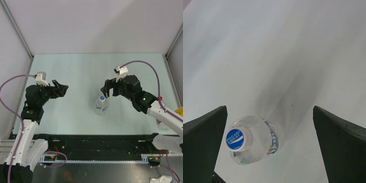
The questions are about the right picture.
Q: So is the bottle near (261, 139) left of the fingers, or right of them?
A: Left
